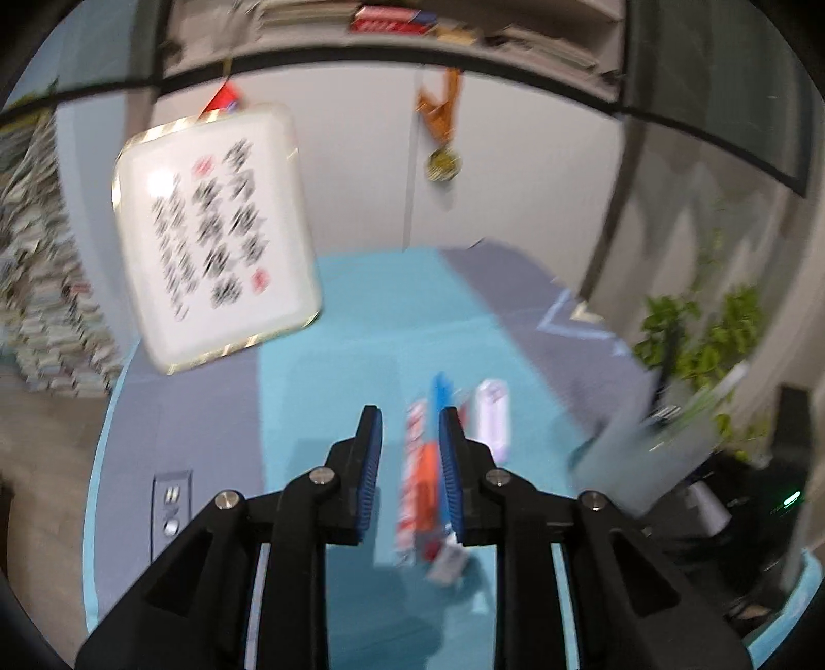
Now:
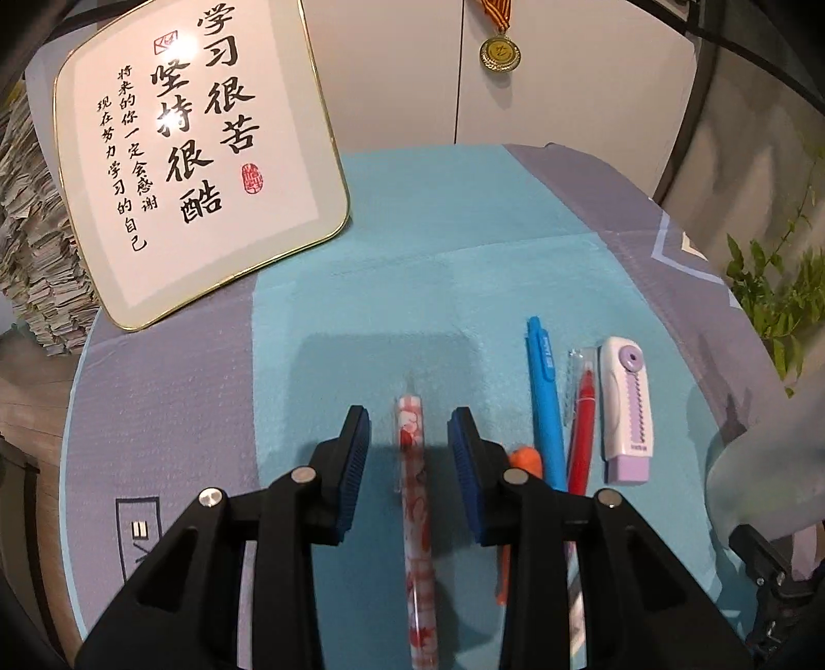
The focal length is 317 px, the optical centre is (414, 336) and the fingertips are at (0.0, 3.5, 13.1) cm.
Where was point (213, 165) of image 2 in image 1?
[236, 267]
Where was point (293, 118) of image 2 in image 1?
[289, 239]
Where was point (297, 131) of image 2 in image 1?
[291, 248]
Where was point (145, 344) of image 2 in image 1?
[175, 384]
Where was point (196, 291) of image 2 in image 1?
[217, 353]
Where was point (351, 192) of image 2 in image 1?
[325, 292]
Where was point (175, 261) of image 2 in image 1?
[205, 331]
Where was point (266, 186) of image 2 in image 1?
[270, 286]
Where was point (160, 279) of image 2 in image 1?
[192, 341]
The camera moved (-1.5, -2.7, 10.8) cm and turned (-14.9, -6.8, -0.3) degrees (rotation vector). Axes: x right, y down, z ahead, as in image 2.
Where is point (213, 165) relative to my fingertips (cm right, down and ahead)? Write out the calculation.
Same point in image 1: (236, 267)
Lens distortion: too large to triangulate
Estimated depth ≈ 14.3 cm
Right of the camera ≈ -12.2 cm
Down from the camera ≈ -10.4 cm
Offset = (right, down, depth) − fingertips = (-12.2, -10.4, 14.3) − (0.0, 3.5, 13.1) = (-12.2, -13.9, 1.2) cm
Is that point where the fingertips would close? no
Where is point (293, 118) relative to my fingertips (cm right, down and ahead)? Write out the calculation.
Same point in image 1: (289, 239)
Lens distortion: too large to triangulate
Estimated depth ≈ 15.2 cm
Right of the camera ≈ -7.5 cm
Down from the camera ≈ -13.6 cm
Offset = (right, down, depth) − fingertips = (-7.5, -13.6, 15.2) − (0.0, 3.5, 13.1) = (-7.5, -17.1, 2.1) cm
Is that point where the fingertips would close? no
